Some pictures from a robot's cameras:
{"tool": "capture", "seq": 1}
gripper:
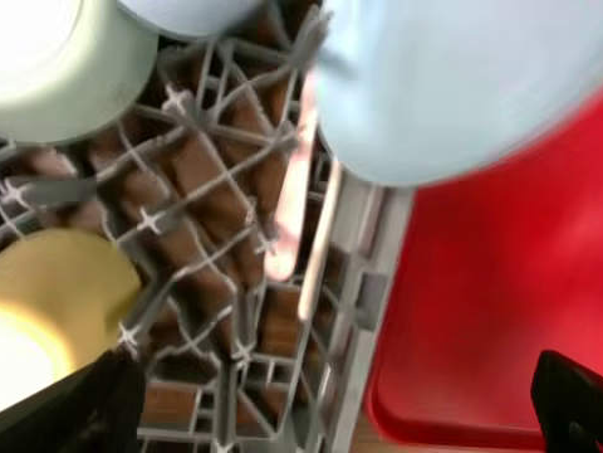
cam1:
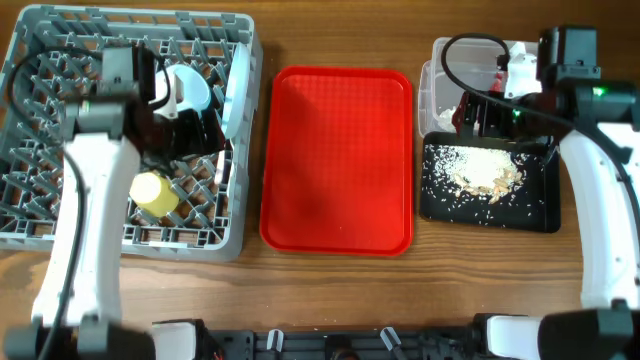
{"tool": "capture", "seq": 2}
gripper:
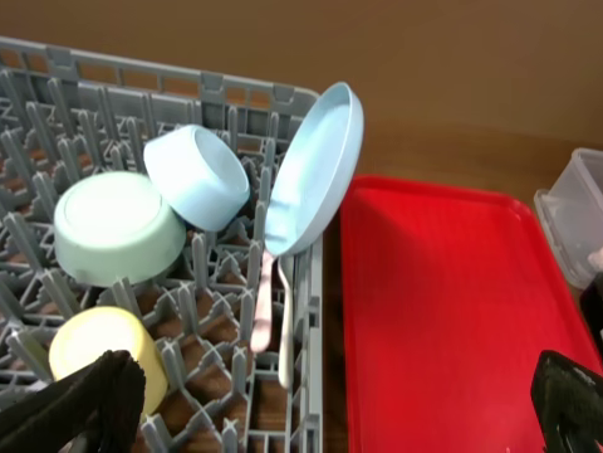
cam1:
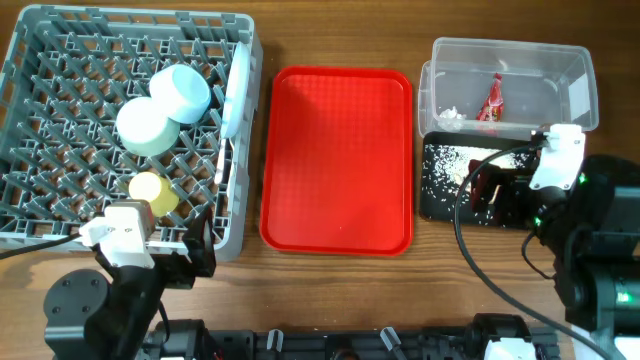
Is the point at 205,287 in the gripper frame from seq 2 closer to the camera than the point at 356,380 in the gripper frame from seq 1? no
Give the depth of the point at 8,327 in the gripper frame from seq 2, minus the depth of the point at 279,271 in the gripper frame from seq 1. 140 mm
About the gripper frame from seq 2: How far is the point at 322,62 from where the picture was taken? 647 mm
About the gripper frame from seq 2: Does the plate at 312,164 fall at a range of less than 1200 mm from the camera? yes
